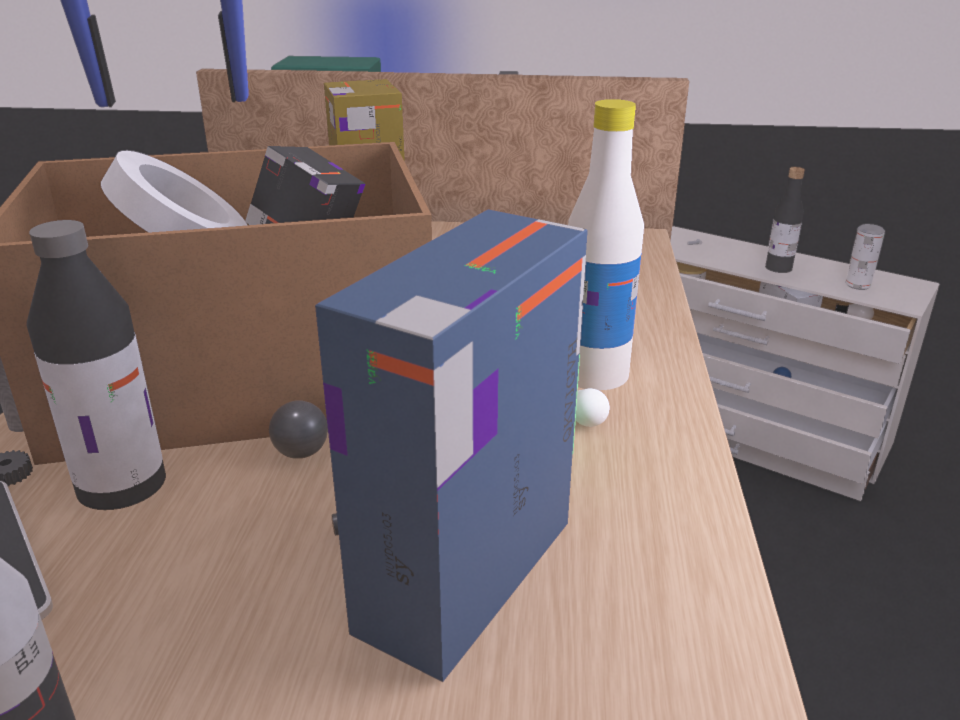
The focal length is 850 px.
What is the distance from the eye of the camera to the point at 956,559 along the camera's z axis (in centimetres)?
171.4

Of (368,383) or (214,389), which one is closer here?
(368,383)

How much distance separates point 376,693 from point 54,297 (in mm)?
301

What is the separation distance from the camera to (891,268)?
3.028 m

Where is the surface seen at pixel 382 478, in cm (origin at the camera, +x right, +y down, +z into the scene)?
(-4.7, 5.7, 40.5)

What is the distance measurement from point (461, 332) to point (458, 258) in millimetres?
68

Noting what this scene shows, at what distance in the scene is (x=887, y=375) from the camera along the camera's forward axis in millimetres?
1802

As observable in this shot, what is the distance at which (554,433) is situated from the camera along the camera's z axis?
49.9 cm

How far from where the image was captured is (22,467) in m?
0.602

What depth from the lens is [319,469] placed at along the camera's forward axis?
617mm

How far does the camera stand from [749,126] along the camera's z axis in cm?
483.5

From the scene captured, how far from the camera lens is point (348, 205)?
64.8 centimetres

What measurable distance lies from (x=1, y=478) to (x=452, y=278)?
1.301ft

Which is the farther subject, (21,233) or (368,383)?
(21,233)

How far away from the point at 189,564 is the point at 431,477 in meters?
0.228

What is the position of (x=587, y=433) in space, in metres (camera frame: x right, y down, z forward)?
(0.084, 0.057, 0.659)
